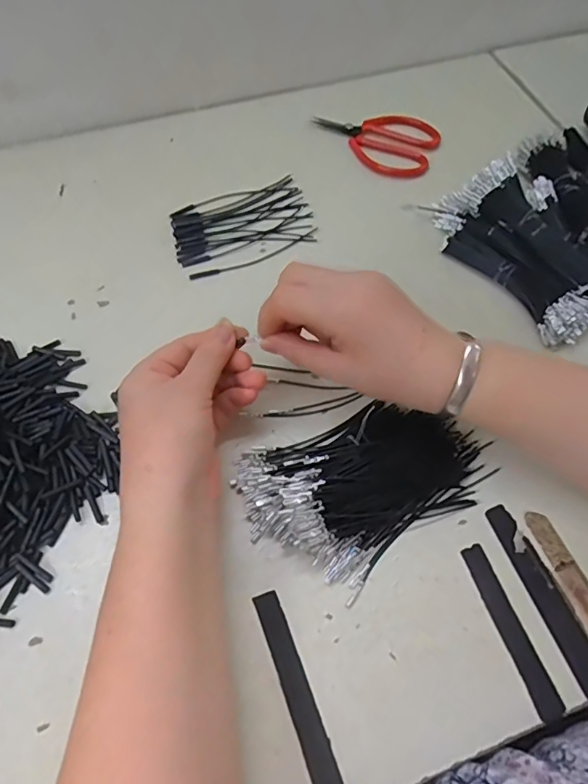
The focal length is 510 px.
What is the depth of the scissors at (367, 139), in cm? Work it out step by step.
Edge pixels: (315, 125), (430, 125)
Actual span across the view ≈ 11.6 cm
Apparent span = 430 - 315 = 115 px
Depth = focal length · actual span / apparent span = 510 · 11.6 / 115 = 51.4 cm
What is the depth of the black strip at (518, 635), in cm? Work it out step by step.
Edge pixels: (470, 547), (556, 720)
Actual span across the view ≈ 11.5 cm
Apparent span = √((556 - 470)² + (720 - 547)²) = 193 px
Depth = focal length · actual span / apparent span = 510 · 11.5 / 193 = 30.4 cm
